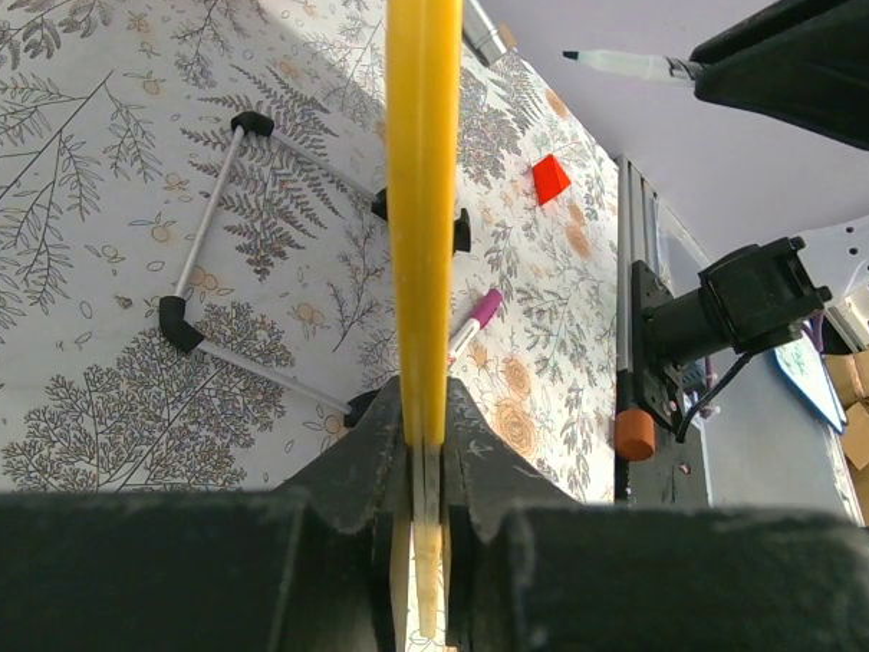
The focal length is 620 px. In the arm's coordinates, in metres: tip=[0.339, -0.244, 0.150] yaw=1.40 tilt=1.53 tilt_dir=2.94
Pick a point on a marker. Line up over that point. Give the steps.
Marker: pixel (657, 69)
Where the gripper would land: (184, 528)
Gap right in the picture ≈ 0.077 m
Gap up in the picture ≈ 0.157 m
Picture right, in the arm's axes = (cos(yaw), sin(yaw)) = (cos(1.40), sin(1.40)) = (0.170, 0.985)
Picture up, in the arm's axes = (-sin(yaw), cos(yaw)) = (-0.985, 0.170)
Move = gap right × picture right + gap up × picture up = 0.077 × (0.170, 0.985) + 0.157 × (-0.985, 0.170) = (-0.142, 0.103) m
Target = tip + move = (0.339, -0.244) + (-0.142, 0.103) = (0.197, -0.141) m
Distance to move = √((-0.142)² + 0.103²) = 0.175 m
Already lined up (within 0.02 m)? 0.175 ≥ 0.02, so no
